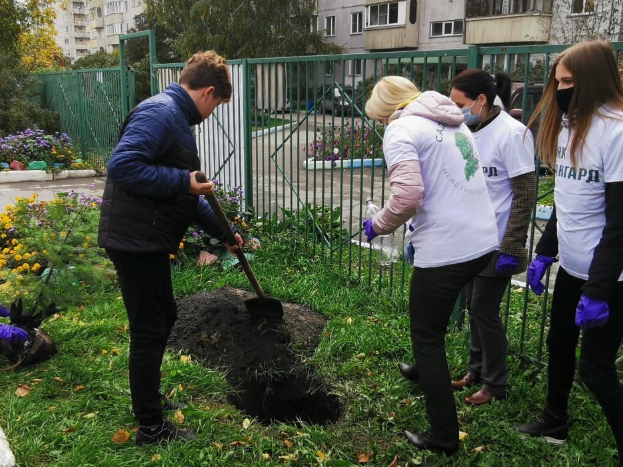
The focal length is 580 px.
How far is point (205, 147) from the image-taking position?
706 cm

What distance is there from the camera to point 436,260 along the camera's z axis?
8.19 feet

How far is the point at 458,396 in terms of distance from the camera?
3.26 metres

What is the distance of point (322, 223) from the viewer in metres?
5.42

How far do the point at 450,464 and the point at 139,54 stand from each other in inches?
1240

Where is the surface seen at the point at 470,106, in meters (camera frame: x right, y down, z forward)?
(0.83, -0.66, 2.99)

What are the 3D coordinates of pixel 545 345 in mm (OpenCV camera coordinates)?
(1439, 687, 3588)

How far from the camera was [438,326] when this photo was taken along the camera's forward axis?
260 centimetres

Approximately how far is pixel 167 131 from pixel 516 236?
183 centimetres

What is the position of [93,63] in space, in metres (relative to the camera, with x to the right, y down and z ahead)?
(-11.16, -8.71, 29.04)

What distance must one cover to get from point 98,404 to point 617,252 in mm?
2632

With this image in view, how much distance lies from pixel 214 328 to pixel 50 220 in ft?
5.34

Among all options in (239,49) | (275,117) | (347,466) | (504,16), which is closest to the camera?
(347,466)

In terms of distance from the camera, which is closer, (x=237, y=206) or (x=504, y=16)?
(x=237, y=206)

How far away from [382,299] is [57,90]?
38.4 feet

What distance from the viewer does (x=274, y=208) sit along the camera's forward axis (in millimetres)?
6749

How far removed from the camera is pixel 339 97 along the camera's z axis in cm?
489

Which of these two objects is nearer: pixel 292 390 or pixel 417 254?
pixel 417 254

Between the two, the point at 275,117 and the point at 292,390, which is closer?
the point at 292,390

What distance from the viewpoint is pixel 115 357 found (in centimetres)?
368

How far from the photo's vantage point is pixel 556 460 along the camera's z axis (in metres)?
2.70

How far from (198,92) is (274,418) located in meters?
2.01

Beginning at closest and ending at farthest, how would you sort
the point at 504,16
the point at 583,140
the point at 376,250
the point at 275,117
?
the point at 583,140, the point at 376,250, the point at 275,117, the point at 504,16
